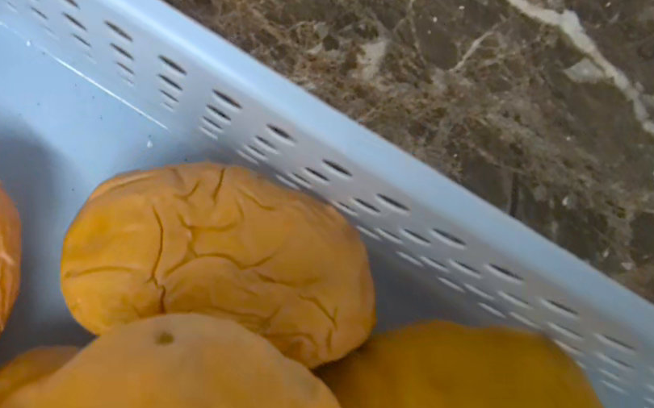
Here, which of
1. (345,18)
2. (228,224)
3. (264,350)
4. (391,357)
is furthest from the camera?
(345,18)

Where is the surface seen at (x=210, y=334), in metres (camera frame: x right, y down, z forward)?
(-0.023, 0.024, 0.104)

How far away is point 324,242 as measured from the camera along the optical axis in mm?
151

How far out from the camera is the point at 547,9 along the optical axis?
0.23 m

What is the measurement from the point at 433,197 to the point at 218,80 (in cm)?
5.0

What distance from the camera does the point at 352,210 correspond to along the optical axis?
161mm

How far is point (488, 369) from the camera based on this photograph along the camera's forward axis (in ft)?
0.54

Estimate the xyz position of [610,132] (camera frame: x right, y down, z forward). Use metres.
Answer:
(0.094, -0.024, 0.233)

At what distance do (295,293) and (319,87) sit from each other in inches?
3.29

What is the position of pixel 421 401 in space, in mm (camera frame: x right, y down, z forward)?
(22, 48, 160)

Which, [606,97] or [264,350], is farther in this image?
[606,97]

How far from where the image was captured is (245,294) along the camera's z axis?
0.460ft

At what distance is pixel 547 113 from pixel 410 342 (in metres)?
0.10

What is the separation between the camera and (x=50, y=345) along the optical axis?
0.565 ft

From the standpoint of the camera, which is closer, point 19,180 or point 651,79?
point 19,180

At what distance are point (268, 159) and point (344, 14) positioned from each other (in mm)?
74

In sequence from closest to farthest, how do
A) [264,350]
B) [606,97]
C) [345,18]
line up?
[264,350], [345,18], [606,97]

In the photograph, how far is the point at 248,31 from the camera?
195 millimetres

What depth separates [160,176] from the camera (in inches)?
5.55

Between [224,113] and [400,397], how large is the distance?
0.280 ft

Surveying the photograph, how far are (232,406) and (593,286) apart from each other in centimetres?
8.2

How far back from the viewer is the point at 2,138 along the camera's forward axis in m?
0.17
